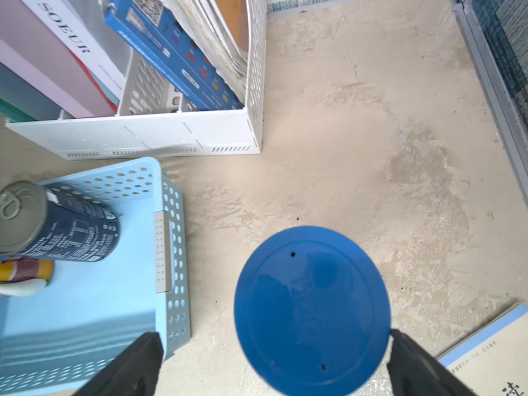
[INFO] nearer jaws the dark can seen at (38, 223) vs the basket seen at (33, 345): the dark can
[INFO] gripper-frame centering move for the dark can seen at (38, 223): left 24.7 cm, down 3.4 cm
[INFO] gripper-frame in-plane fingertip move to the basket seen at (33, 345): left 32.7 cm, down 20.8 cm
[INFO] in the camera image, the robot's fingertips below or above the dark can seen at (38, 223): below
